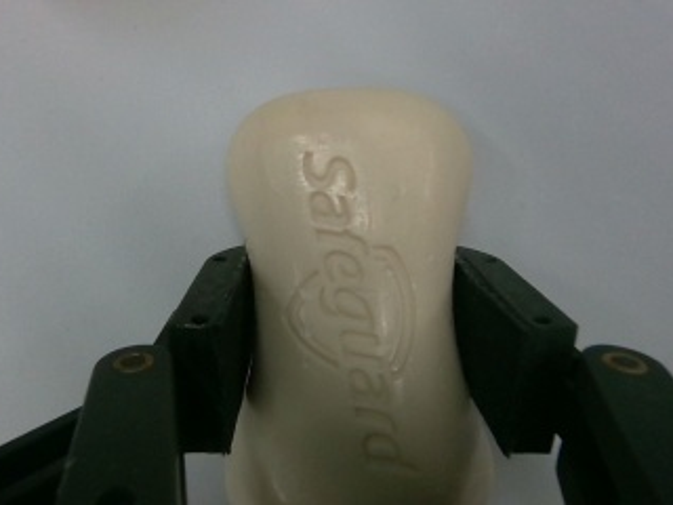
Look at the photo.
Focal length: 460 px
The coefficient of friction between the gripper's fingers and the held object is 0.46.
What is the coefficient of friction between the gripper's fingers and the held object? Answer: The coefficient of friction between the gripper's fingers and the held object is 0.46.
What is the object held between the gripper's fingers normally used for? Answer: It is normally used for washing the hands and body.
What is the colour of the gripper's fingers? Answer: Black or very dark grey
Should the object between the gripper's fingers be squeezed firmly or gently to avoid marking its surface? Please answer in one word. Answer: Gently
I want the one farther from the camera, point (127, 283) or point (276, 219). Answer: point (127, 283)
